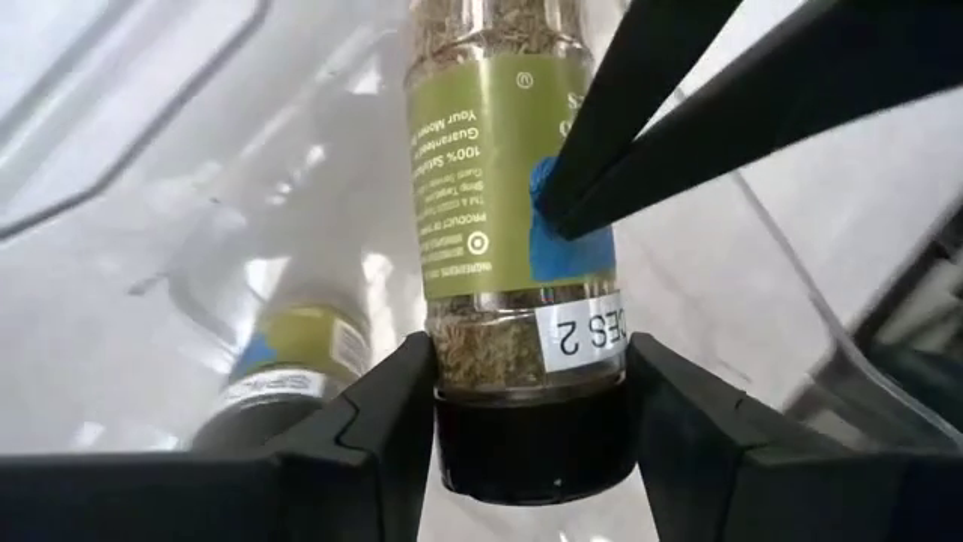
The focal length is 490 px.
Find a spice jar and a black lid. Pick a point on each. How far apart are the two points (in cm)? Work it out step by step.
Spice jar: pixel (527, 316), depth ≈ 8.8 cm
Black lid: pixel (539, 453), depth ≈ 8.7 cm
Gap in the image plane ≈ 2.5 cm
Depth gap = 8.8 − 8.7 = 0.1 cm
Total distance = √(gap in the image plane² + depth gap²) = √(2.5² + 0.1²) = 2.5 cm
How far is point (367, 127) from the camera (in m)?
0.186
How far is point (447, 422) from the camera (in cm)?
9.5
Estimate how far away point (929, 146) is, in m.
0.258
